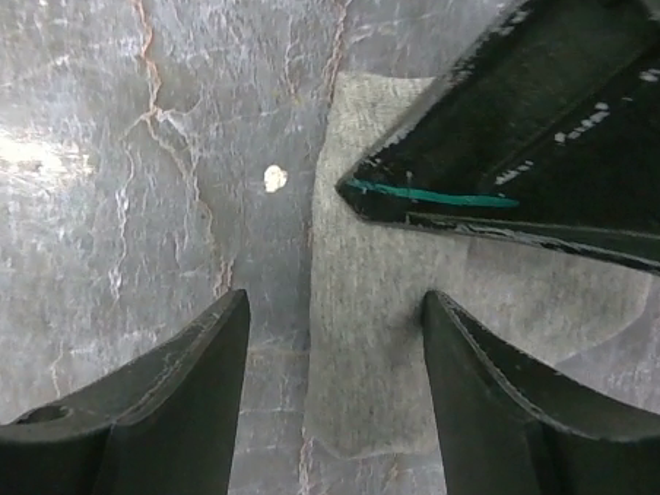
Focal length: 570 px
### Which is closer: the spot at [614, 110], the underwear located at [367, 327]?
The spot at [614, 110] is closer to the camera.

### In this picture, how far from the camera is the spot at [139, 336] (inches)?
Depth: 6.4 inches.

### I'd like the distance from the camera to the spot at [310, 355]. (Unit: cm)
That's 17.4 centimetres.

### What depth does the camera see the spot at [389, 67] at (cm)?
Its depth is about 15.7 centimetres.

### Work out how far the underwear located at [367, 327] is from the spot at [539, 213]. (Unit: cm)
About 7.0 centimetres.

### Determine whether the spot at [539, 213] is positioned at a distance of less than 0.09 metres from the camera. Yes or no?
No

